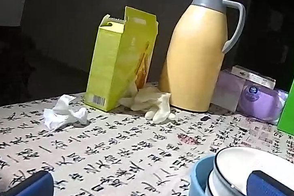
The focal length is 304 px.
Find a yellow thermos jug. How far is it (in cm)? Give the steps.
Position in the image: (199, 56)
Edges: (172, 34), (224, 57)
Apparent size = √((224 − 172)² + (57 − 34)²) = 57 px
Actual size ≈ 13.8 cm
Depth = focal length × actual size ÷ apparent size = 304 × 13.8 ÷ 57 = 73.6 cm
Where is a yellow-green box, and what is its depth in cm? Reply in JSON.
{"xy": [120, 62], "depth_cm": 56.7}
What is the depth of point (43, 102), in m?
0.526
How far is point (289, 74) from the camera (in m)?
3.865
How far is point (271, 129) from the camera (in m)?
0.765
